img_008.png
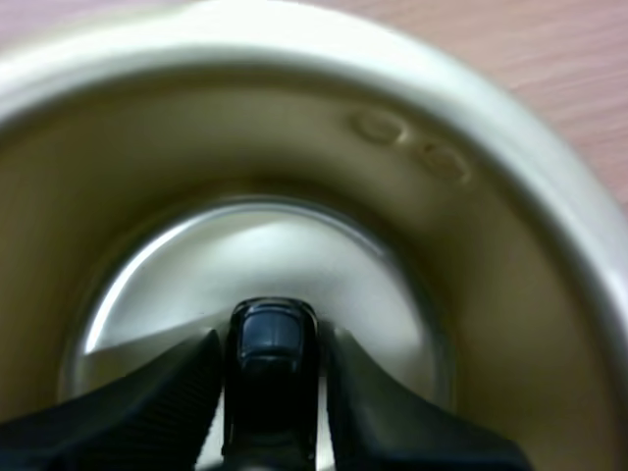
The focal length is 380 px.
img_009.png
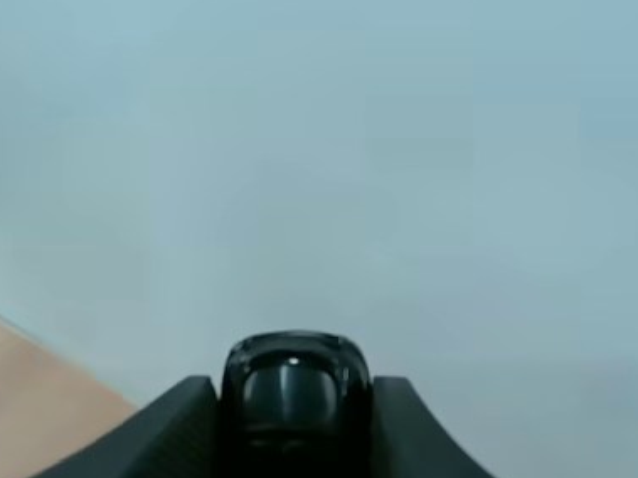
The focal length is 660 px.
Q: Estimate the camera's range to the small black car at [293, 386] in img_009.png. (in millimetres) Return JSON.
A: {"result_mm": 111}
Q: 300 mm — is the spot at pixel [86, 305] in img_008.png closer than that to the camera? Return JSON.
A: {"result": true}
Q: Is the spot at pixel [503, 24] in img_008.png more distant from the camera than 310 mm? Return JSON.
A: {"result": false}
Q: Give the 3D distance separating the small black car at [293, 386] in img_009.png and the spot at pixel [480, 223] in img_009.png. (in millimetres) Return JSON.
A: {"result_mm": 159}
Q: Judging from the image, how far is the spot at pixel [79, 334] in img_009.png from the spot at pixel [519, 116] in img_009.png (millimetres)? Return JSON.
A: {"result_mm": 471}
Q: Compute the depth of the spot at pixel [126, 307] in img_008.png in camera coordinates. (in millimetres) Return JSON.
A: {"result_mm": 128}
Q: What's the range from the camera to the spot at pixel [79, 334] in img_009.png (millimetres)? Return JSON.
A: {"result_mm": 579}
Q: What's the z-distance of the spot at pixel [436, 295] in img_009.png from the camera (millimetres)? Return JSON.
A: {"result_mm": 292}
